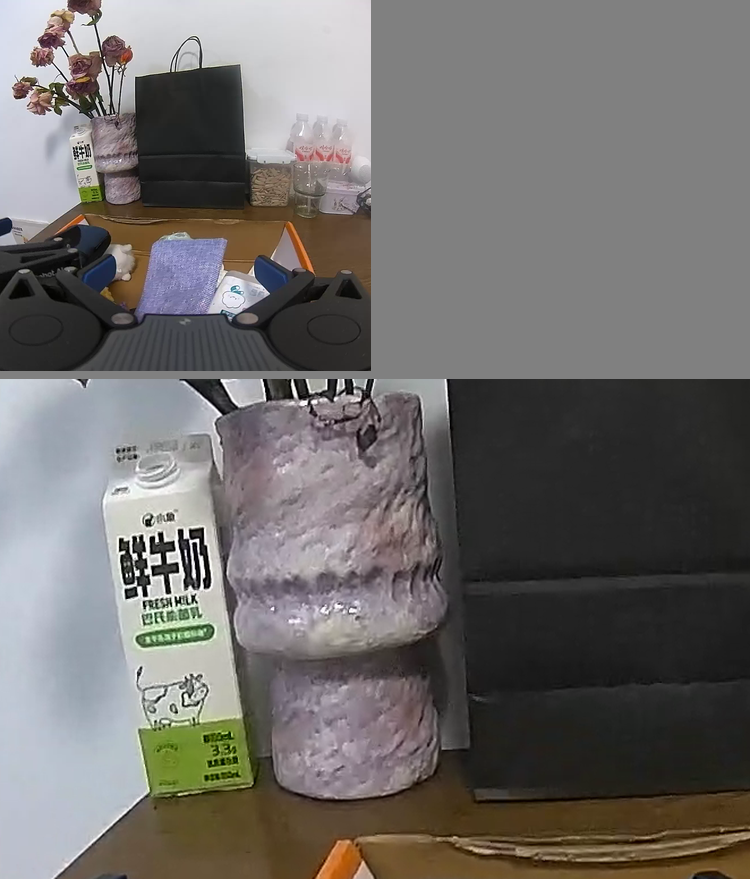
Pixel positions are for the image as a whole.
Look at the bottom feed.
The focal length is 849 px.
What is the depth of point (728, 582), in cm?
46.0
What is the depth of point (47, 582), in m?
0.660
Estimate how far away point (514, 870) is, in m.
0.292
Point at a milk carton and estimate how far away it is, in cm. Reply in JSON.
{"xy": [176, 625], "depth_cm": 53.8}
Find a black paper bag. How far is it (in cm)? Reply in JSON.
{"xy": [666, 512], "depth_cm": 46.0}
